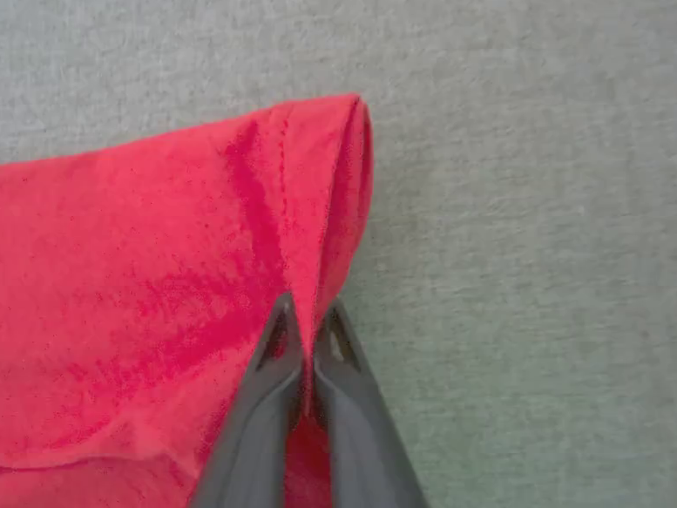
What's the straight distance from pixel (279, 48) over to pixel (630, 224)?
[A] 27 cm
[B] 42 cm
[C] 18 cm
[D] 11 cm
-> [D]
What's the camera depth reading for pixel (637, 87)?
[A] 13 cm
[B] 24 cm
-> [A]
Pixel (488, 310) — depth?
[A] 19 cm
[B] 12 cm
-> [B]
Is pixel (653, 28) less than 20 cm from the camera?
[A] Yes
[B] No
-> [A]
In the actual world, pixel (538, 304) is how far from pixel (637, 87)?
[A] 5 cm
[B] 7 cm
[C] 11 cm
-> [B]
